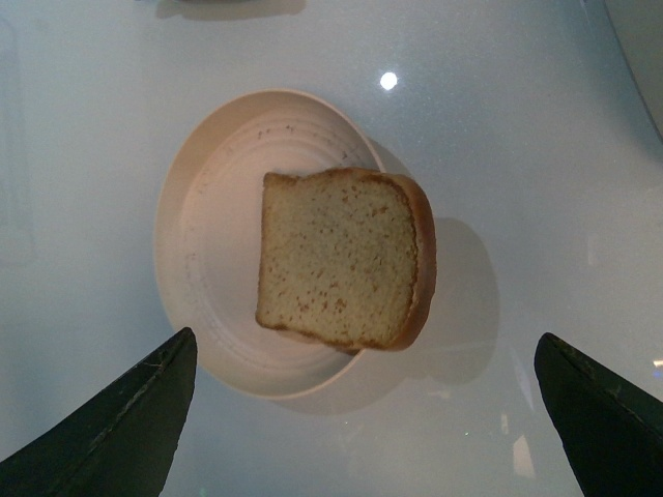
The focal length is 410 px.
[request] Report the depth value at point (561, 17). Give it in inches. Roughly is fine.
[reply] 9
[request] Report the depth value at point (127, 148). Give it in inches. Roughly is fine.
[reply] 17
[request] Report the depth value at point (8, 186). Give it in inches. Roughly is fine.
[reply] 22
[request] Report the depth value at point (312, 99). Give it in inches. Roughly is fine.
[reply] 11
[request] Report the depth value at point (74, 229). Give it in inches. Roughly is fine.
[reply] 19
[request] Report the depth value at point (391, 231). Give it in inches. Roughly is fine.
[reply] 9
